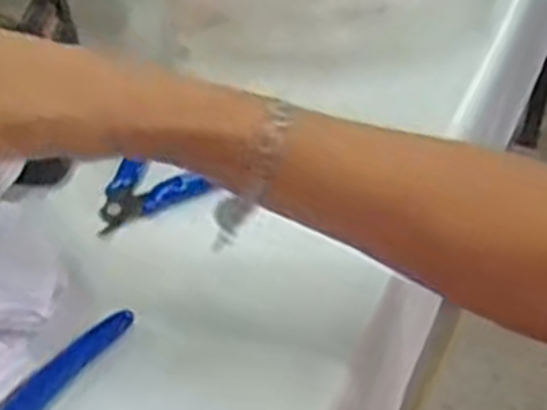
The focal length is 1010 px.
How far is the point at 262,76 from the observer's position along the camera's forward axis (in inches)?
24.94

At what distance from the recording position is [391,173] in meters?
0.384

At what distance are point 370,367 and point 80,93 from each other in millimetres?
196

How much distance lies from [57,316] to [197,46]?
0.210 m

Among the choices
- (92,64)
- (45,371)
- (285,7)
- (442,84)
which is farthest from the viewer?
(442,84)

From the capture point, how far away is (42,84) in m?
0.356

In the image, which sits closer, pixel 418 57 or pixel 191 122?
pixel 191 122

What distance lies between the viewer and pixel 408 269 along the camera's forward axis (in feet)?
1.347

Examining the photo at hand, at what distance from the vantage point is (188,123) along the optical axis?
364mm

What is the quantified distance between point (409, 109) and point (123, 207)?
0.219 meters

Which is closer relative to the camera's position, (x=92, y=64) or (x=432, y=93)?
(x=92, y=64)

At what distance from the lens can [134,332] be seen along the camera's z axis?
0.488 meters

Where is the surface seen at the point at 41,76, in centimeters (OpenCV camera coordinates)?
(-8.2, -4.6, 35.4)

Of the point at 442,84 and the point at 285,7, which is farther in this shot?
the point at 442,84

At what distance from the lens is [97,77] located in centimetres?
35.4

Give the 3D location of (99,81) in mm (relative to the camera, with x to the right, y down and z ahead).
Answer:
(-62, -44, 355)

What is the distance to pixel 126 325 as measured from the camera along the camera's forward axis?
47.9 centimetres

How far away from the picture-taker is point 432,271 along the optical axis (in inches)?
15.94

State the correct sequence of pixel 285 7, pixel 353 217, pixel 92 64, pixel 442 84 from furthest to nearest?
pixel 442 84
pixel 285 7
pixel 353 217
pixel 92 64

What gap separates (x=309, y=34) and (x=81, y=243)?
196 millimetres

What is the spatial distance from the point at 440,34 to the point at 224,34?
0.138 meters

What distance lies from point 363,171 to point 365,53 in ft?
0.867

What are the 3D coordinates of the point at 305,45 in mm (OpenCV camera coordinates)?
(20, -99, 619)
